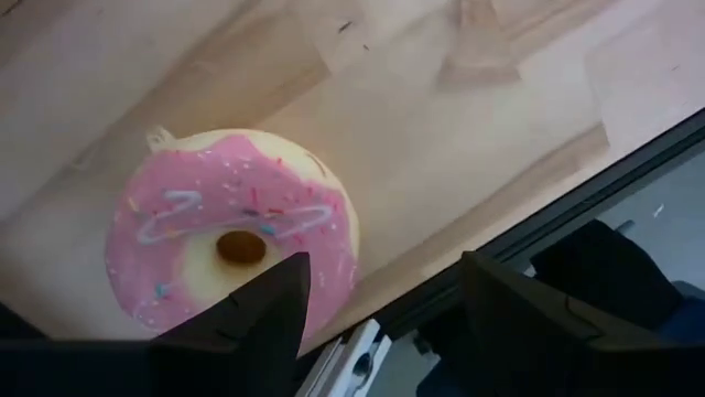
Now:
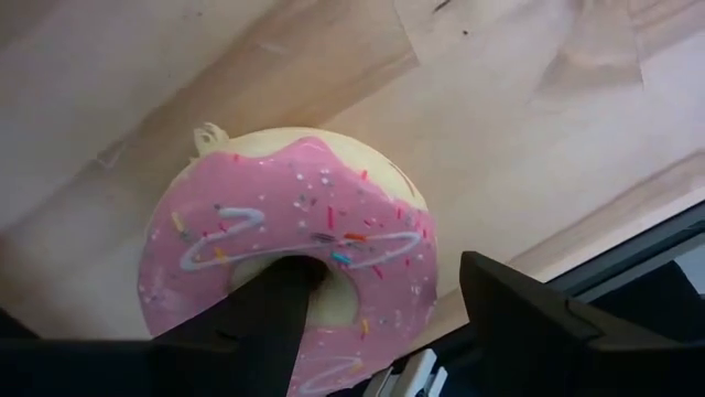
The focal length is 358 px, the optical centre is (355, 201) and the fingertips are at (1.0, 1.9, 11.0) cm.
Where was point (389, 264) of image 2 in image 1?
[307, 233]
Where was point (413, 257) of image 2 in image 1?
[327, 227]
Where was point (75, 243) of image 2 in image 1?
[55, 234]
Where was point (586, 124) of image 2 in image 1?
[479, 115]
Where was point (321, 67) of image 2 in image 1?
[250, 80]
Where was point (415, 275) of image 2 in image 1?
[332, 242]
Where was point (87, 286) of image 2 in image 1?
[66, 271]
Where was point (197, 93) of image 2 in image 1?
[150, 105]
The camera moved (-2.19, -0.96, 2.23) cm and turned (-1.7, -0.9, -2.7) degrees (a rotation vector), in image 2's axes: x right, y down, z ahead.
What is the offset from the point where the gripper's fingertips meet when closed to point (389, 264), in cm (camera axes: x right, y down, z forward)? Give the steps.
Same point in image 1: (307, 233)
Lens distortion: small
Corrected for the turn = (307, 233) rotated by (1.7, 0.9, 2.7) degrees = (312, 220)
Parallax in x = 312 − 389 = -77 px
Pixels from centre = 312 − 355 = -43 px
Depth = (focal length × move right − pixels from centre × move ahead) ÷ parallax = (358 × (-2.19) − (-43) × 2.23) ÷ (-77) = (-784.02 − (-95.89)) ÷ (-77) = -688.13 ÷ (-77) = 8.9 cm
Right of the camera = (x − centre x) × depth ÷ focal length = (389 − 355) × 8.9 ÷ 358 = 0.8 cm
Down from the camera = (y − centre y) × depth ÷ focal length = (264 − 201) × 8.9 ÷ 358 = 1.6 cm
Offset = (right, down, depth) − fingertips = (0.8, 1.6, 8.9) − (1.0, 1.9, 11.0) = (-0.2, -0.3, -2.1) cm
Is that point where the fingertips would close? maybe
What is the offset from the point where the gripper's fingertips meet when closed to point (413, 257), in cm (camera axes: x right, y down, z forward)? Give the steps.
Same point in image 1: (327, 227)
Lens distortion: small
Corrected for the turn = (327, 227) rotated by (1.7, 0.9, 2.7) degrees = (332, 215)
Parallax in x = 332 − 413 = -81 px
Pixels from centre = 332 − 355 = -23 px
Depth = (focal length × move right − pixels from centre × move ahead) ÷ parallax = (358 × (-2.19) − (-23) × 2.23) ÷ (-81) = (-784.02 − (-51.29)) ÷ (-81) = -732.73 ÷ (-81) = 9.0 cm
Right of the camera = (x − centre x) × depth ÷ focal length = (413 − 355) × 9.0 ÷ 358 = 1.5 cm
Down from the camera = (y − centre y) × depth ÷ focal length = (257 − 201) × 9.0 ÷ 358 = 1.4 cm
Offset = (right, down, depth) − fingertips = (1.5, 1.4, 9.0) − (1.0, 1.9, 11.0) = (0.5, -0.5, -2.0) cm
Is that point where the fingertips would close? maybe
